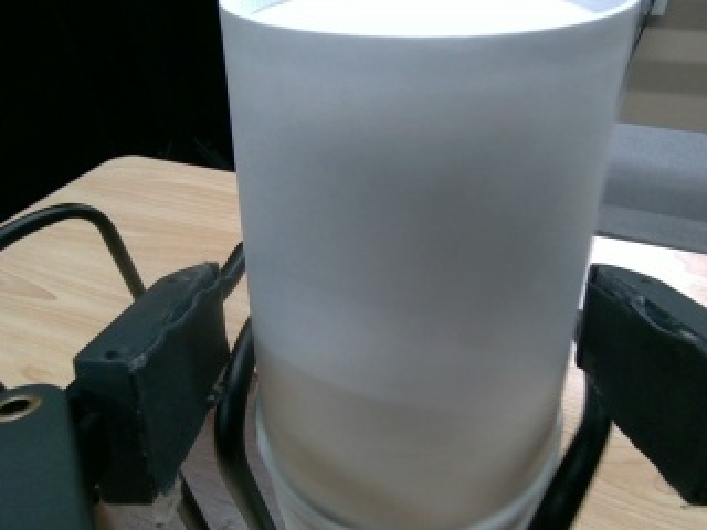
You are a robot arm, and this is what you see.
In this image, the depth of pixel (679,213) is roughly 1452 millimeters.
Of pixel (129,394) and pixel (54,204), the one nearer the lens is pixel (129,394).
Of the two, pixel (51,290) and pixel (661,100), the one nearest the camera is pixel (51,290).
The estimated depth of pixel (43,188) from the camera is 1148 millimeters.
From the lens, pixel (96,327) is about 313 millimeters away.
